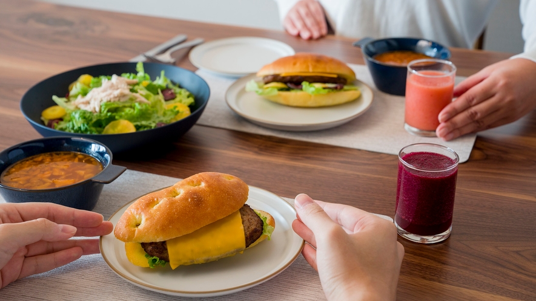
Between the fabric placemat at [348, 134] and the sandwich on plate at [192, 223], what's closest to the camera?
the sandwich on plate

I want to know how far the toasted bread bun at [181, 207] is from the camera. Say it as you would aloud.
seven hundred thirty-five millimetres

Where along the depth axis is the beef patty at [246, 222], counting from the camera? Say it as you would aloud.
seven hundred sixty-two millimetres

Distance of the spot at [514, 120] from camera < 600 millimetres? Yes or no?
no

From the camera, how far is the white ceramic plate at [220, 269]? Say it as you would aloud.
seven hundred forty-nine millimetres

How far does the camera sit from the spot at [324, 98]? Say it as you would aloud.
one thousand one hundred forty-one millimetres

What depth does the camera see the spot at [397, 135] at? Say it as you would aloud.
one thousand sixty millimetres

